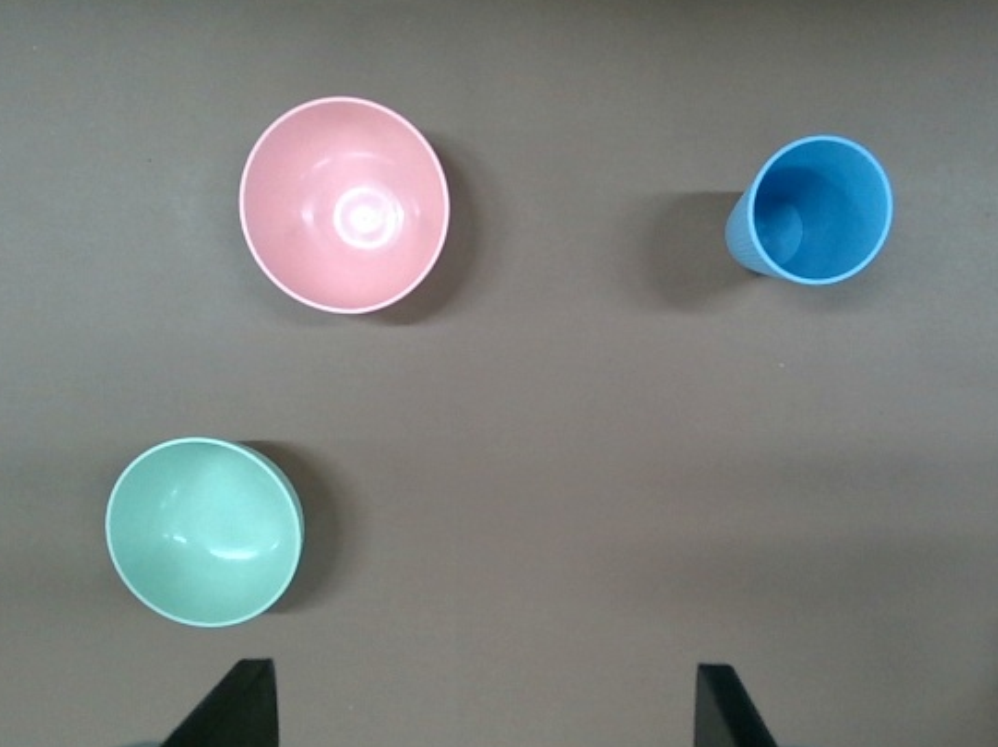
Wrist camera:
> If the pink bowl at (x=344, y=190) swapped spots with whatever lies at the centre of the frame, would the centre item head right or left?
left
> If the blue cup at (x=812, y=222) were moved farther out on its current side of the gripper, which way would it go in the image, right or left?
right
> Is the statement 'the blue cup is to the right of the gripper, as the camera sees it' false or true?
true
